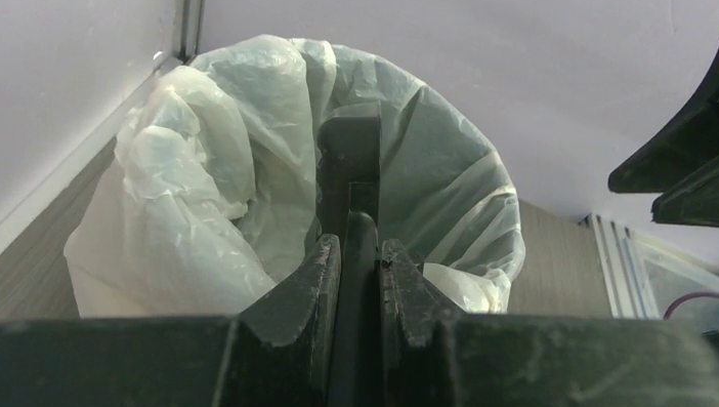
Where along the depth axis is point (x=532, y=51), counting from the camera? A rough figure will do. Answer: About 0.58 m.
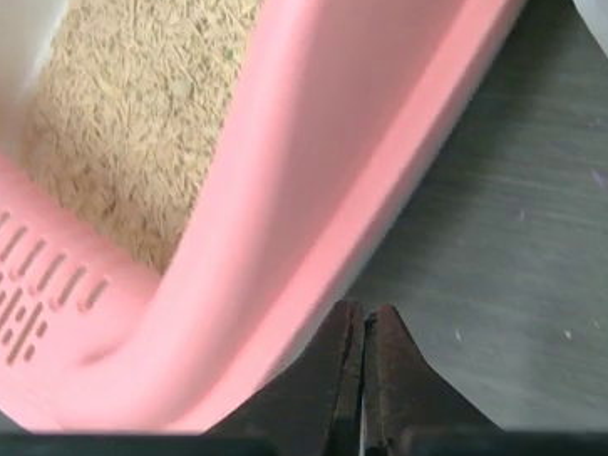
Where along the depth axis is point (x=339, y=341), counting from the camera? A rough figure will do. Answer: About 0.12 m.
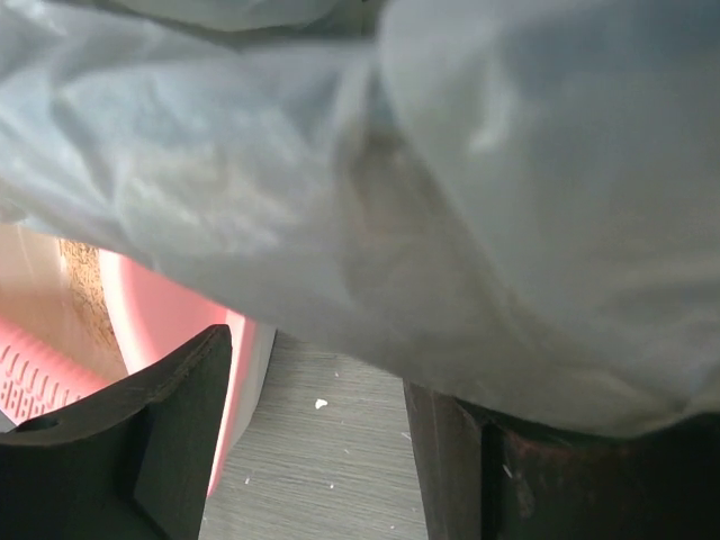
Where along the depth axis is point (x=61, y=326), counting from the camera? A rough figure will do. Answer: About 0.42 m.
